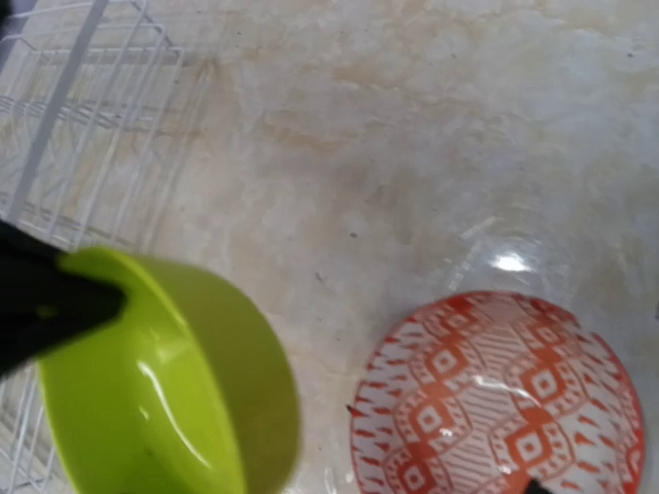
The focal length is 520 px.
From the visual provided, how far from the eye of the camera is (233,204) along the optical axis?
0.351 meters

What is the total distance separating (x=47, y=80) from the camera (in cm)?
52.2

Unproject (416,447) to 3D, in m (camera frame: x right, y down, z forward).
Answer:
(0.043, 0.094, 0.237)

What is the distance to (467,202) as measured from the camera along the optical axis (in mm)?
276

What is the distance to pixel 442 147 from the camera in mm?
290

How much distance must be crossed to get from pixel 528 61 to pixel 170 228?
0.264 meters

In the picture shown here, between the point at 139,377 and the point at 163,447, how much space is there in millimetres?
30

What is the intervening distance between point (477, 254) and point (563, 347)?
0.239 ft

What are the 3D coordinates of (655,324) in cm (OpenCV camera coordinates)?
(15.4, 3.6, 21.9)

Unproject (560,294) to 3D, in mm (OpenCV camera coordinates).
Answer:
(115, 23, 243)

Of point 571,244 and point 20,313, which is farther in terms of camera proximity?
point 571,244

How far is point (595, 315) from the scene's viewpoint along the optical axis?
233mm

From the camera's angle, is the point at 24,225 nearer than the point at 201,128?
No

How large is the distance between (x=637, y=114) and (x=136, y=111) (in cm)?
37.5

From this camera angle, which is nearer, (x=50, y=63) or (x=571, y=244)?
(x=571, y=244)

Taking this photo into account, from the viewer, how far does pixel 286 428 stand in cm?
14.0

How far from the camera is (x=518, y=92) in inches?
10.85

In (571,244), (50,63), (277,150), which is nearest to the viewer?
(571,244)

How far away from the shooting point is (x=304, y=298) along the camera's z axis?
309 millimetres

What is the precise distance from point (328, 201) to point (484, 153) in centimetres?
9.6

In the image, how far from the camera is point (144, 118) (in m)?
0.420

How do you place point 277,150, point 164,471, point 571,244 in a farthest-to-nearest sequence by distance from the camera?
1. point 277,150
2. point 571,244
3. point 164,471

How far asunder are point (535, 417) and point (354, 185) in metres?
0.163
